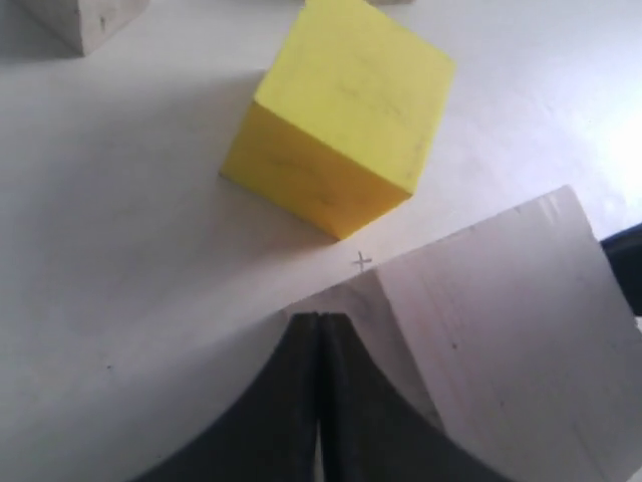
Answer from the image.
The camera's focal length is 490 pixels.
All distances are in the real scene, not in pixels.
The point at x=478, y=107 and the point at x=51, y=284 are 8 inches apart.
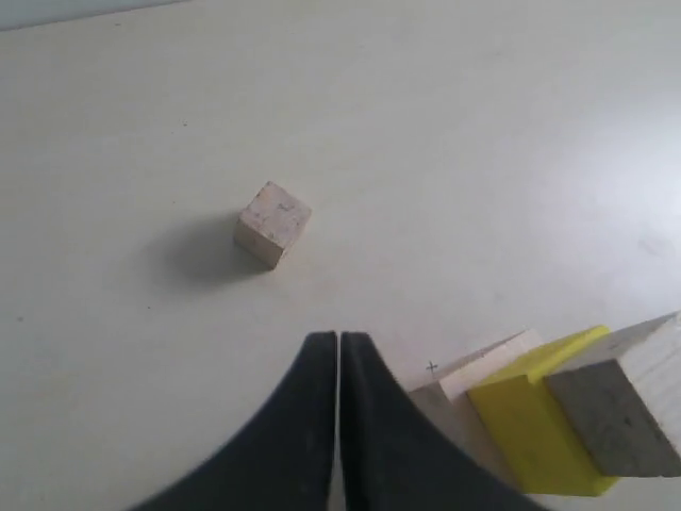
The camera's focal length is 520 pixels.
The point at x=230, y=58 and the point at x=67, y=21 are 5 inches apart.
